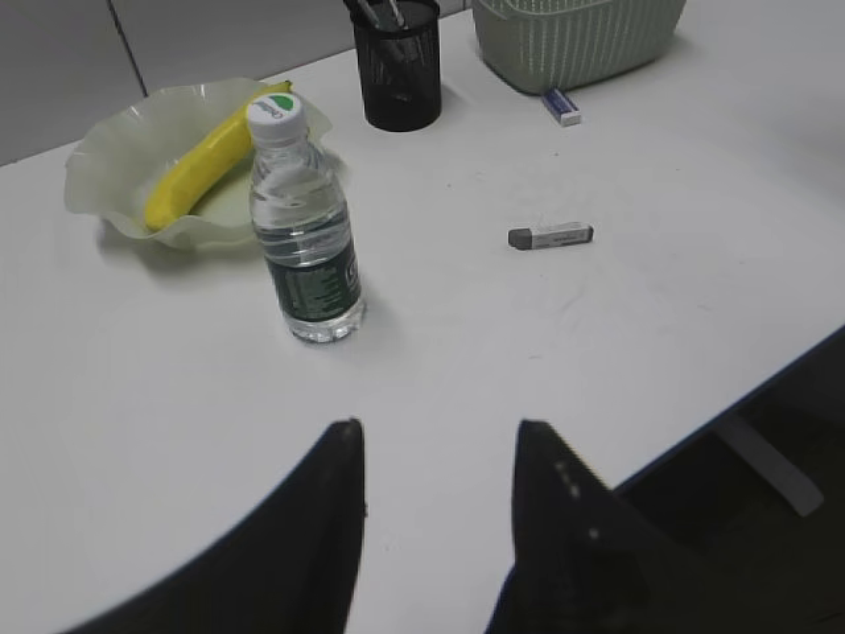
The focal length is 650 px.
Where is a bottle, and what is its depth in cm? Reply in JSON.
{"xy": [297, 204], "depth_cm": 36.9}
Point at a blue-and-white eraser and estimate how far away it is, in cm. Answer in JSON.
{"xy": [564, 111], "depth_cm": 61.4}
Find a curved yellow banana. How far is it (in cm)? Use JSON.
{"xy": [227, 144], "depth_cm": 54.7}
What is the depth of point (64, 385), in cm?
44.1
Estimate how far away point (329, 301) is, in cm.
42.5
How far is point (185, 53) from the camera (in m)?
0.654
